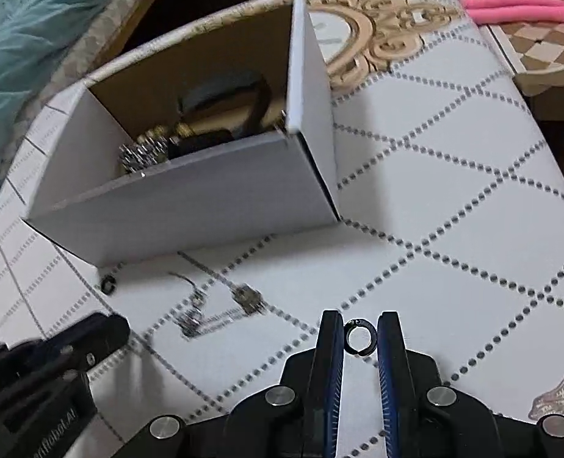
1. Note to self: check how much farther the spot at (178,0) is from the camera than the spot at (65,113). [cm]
It's 130.3 centimetres deeper.
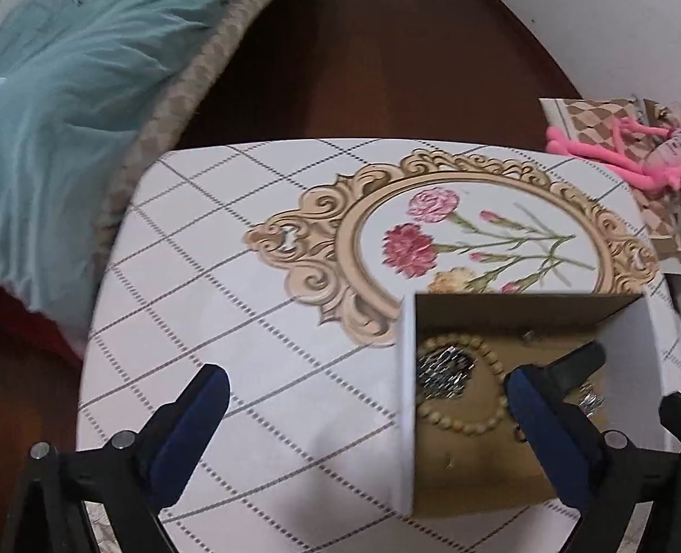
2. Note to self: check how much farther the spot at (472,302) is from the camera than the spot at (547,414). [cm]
It's 11.1 centimetres deeper.
